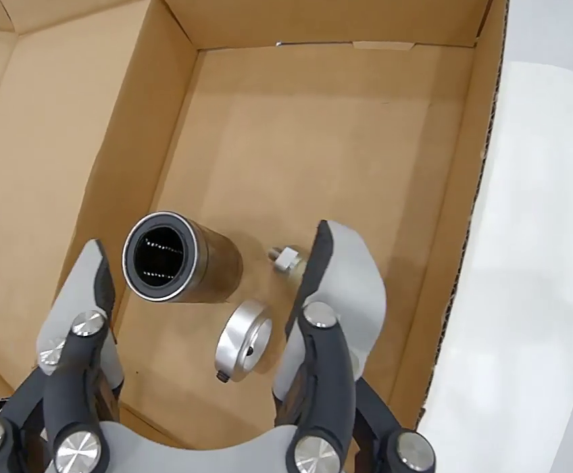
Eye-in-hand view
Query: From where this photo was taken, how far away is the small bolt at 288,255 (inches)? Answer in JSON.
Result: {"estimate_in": 8.4}
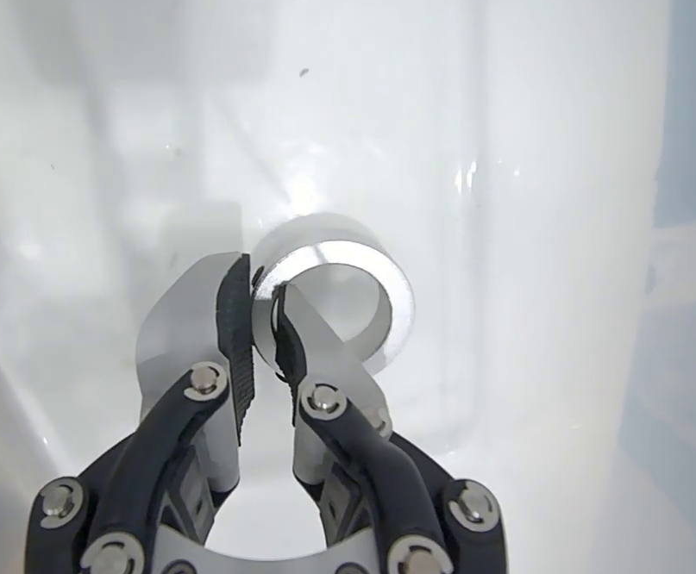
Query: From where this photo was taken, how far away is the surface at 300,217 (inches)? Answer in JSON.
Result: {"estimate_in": 5.1}
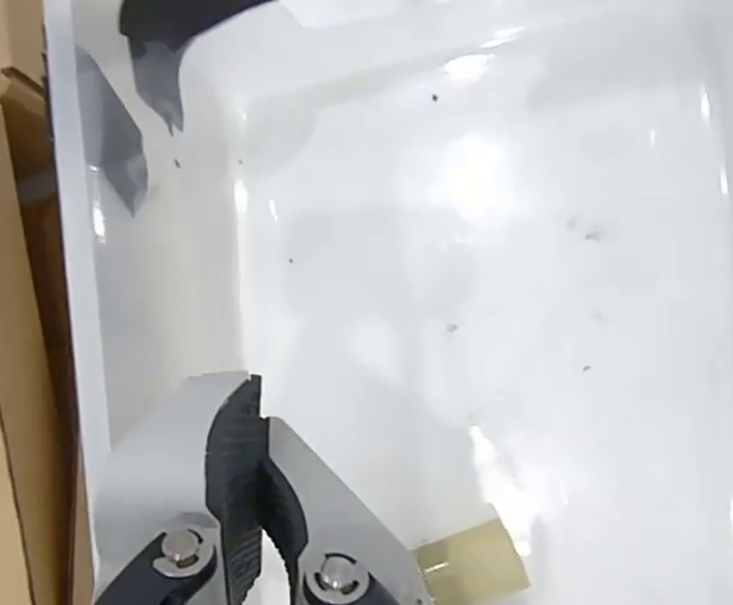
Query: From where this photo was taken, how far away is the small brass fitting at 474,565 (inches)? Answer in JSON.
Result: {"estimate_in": 7.9}
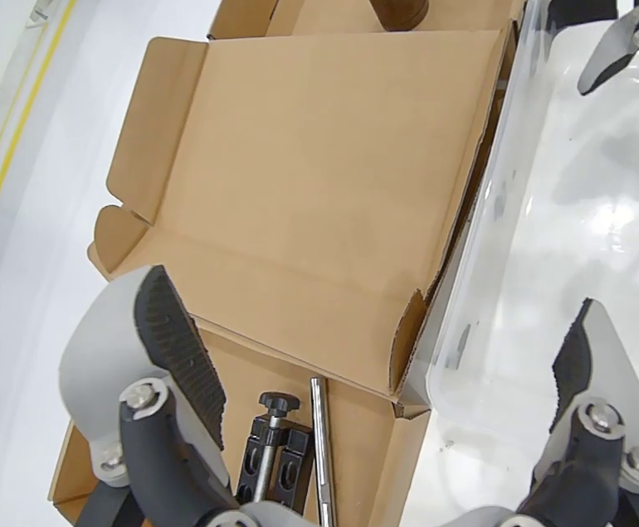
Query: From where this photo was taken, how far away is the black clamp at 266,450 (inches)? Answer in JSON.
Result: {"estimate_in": 12.8}
